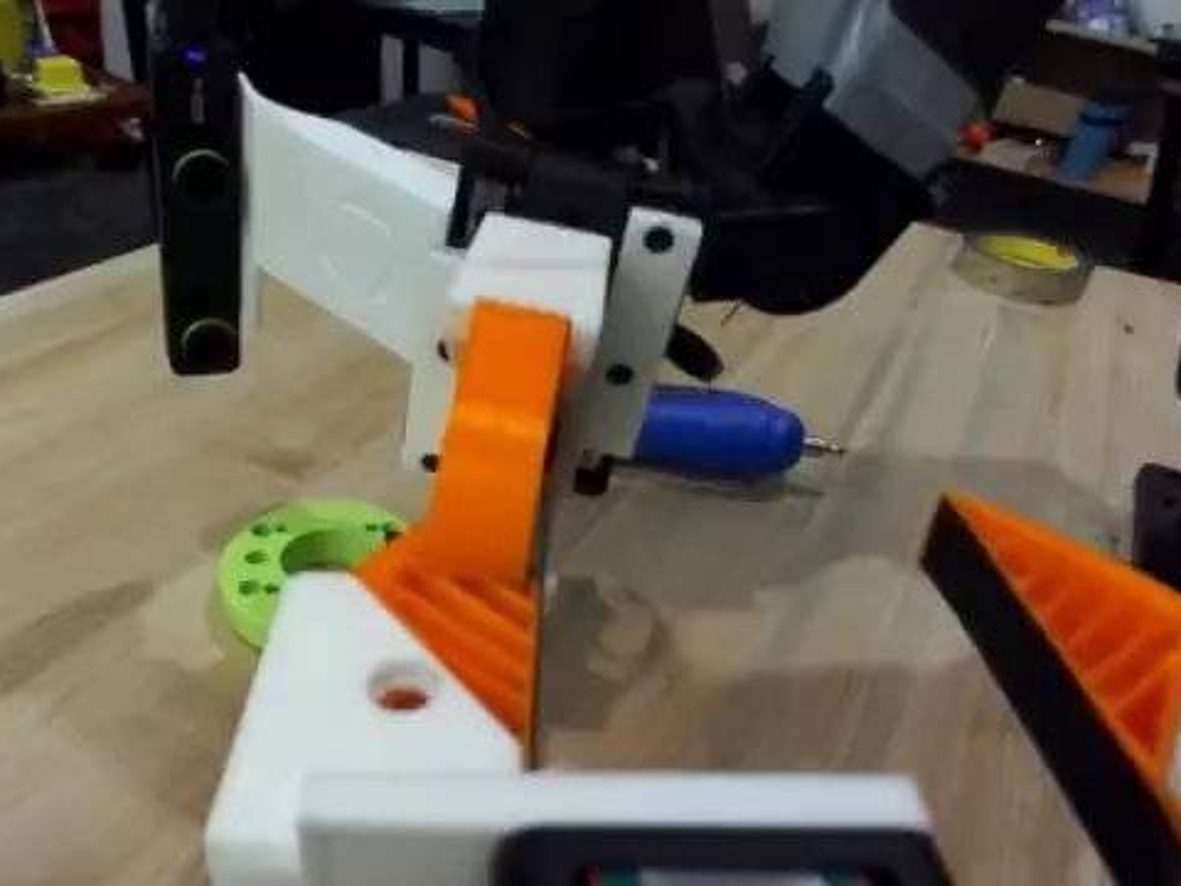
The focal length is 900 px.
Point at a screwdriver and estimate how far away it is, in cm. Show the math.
Pixel: (717, 434)
Edges: (735, 479), (748, 393)
Span in the image = sqrt((748 - 735)**2 + (479 - 393)**2) = 87 px
Actual span ~ 4.6 cm
Distance = focal length * actual span / span in the image = 900 * 4.6 / 87 = 47.6 cm
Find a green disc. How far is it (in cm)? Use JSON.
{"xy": [308, 537], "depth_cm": 40.4}
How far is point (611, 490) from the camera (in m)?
0.483
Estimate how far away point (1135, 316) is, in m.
0.737
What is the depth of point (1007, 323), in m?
0.709
